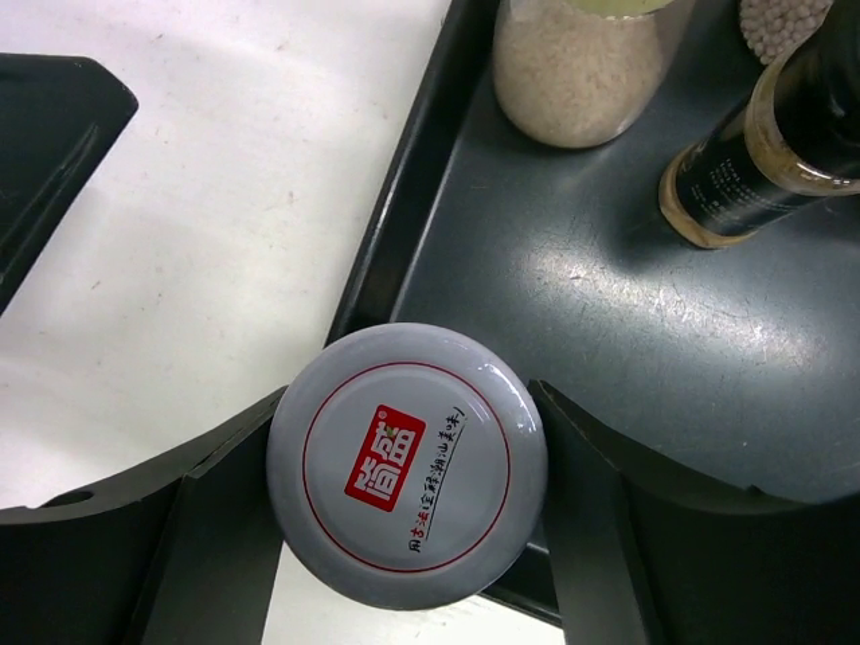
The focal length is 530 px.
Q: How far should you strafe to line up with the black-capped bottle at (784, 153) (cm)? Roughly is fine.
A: right 9 centimetres
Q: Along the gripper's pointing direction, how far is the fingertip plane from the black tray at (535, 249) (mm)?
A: 75 millimetres
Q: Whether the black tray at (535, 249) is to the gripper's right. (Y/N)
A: Y
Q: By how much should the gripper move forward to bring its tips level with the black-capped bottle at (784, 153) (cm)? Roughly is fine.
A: 3 centimetres
